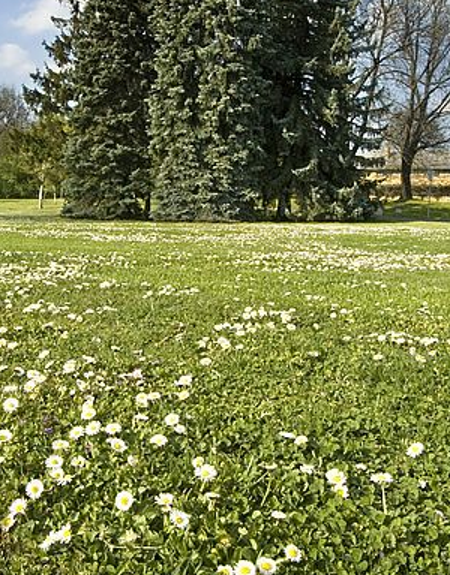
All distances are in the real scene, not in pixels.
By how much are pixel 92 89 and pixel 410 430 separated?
85.2 ft

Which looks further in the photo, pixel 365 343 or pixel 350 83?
pixel 350 83

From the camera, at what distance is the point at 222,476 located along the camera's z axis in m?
2.56

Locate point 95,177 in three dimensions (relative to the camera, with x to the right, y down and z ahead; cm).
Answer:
(-592, -507, 2670)

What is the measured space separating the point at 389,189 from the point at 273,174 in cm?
1831

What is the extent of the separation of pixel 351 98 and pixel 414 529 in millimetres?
26950

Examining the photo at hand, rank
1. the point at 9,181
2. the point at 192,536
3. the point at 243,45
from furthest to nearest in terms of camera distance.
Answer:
the point at 9,181 → the point at 243,45 → the point at 192,536

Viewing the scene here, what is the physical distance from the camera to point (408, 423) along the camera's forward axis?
122 inches

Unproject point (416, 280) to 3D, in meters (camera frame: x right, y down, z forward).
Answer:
(2.70, -0.10, 8.15)

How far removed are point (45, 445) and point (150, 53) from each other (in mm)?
27380

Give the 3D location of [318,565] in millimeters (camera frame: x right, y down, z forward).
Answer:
(318, 931, 2024)

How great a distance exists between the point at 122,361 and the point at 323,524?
2175 mm

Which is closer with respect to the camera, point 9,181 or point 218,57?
point 218,57

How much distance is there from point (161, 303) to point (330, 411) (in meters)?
3.08

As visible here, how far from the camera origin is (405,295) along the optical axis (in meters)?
6.78

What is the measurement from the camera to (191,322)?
17.0 ft

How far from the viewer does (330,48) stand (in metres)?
26.6

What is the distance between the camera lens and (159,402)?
11.1ft

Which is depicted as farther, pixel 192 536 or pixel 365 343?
pixel 365 343

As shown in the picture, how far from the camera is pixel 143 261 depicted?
9.68 m

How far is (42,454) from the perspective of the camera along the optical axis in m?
2.79

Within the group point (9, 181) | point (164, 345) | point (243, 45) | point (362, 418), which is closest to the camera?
point (362, 418)

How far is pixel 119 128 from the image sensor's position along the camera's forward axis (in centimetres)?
2663
